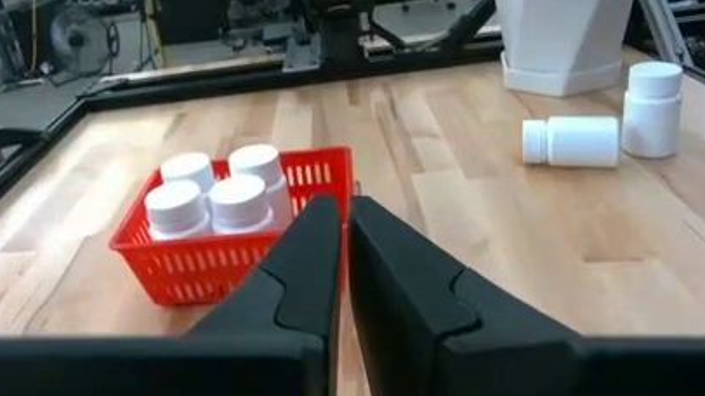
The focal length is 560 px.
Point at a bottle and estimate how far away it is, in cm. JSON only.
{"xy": [566, 141], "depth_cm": 42.6}
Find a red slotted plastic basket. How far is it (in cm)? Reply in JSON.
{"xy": [191, 270], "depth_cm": 33.8}
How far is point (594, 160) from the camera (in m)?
0.426
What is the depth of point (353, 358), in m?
0.294
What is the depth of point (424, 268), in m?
0.074
